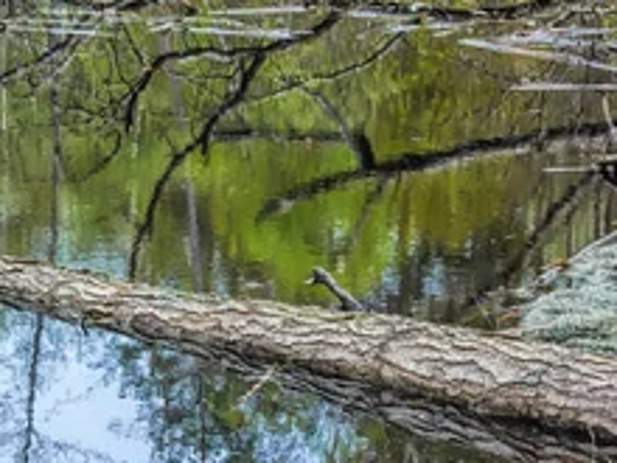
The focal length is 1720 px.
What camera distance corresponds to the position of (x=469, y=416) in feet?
15.4

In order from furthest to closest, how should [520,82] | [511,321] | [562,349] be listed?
1. [520,82]
2. [511,321]
3. [562,349]

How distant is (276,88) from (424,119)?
3.73 ft

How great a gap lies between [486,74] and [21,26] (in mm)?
3465

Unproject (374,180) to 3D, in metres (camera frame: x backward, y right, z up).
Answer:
(-7.98, 0.30, 0.23)

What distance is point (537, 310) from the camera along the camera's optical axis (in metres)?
5.74

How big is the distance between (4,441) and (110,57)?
6719 millimetres

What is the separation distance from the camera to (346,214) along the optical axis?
7294 millimetres

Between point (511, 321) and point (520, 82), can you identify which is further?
point (520, 82)

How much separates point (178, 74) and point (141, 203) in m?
3.30

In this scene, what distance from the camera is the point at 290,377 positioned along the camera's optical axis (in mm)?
4989

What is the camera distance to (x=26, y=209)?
7.12 metres

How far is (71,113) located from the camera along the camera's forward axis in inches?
366

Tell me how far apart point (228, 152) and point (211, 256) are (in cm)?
196

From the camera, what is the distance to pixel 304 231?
6983mm

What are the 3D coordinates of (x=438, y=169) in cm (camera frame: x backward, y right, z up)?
(-826, 61, 29)

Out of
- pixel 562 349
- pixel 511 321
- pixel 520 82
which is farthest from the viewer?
pixel 520 82

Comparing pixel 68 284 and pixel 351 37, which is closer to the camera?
pixel 68 284

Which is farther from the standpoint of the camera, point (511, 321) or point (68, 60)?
point (68, 60)

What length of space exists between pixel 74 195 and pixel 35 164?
0.67 m

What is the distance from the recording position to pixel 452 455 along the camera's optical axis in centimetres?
448

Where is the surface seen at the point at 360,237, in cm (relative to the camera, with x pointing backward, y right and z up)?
(-691, 20, -2)

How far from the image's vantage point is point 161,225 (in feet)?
22.8
